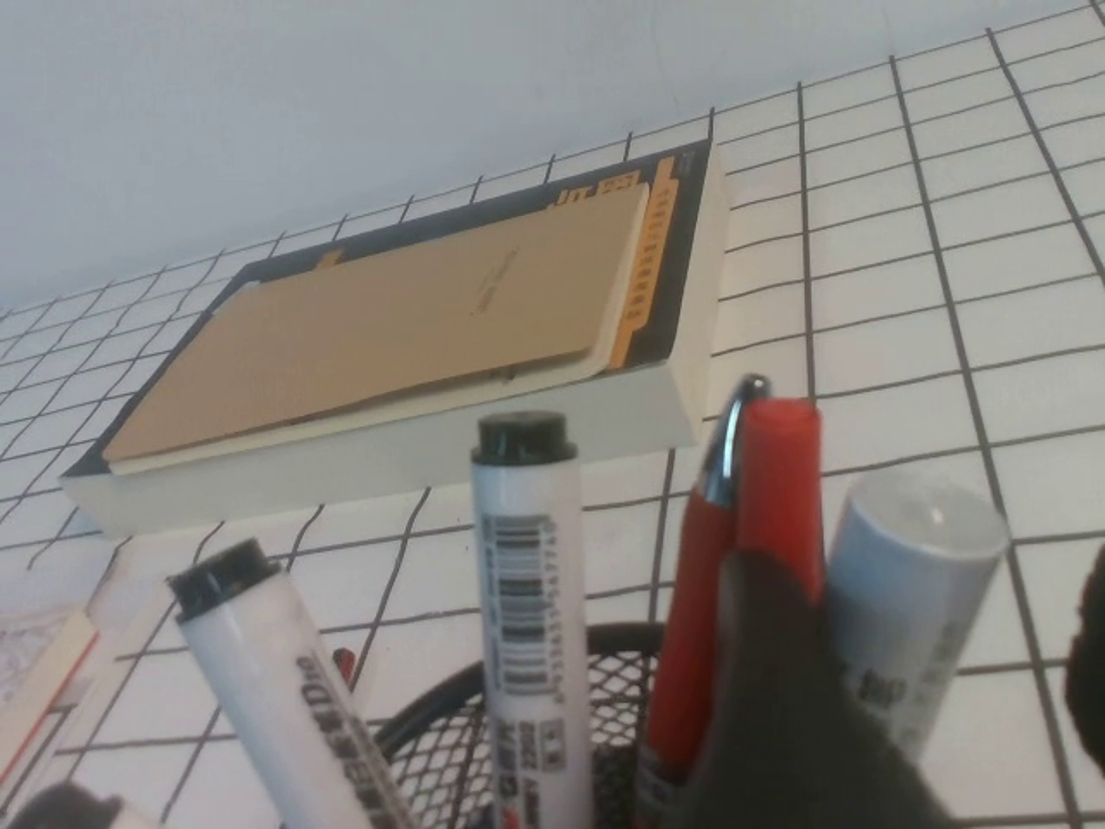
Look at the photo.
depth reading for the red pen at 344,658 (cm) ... 32.7
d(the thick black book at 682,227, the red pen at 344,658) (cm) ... 21.2
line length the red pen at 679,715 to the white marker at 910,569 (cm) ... 5.4
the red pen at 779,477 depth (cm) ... 11.5
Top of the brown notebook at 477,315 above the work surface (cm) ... 4.4
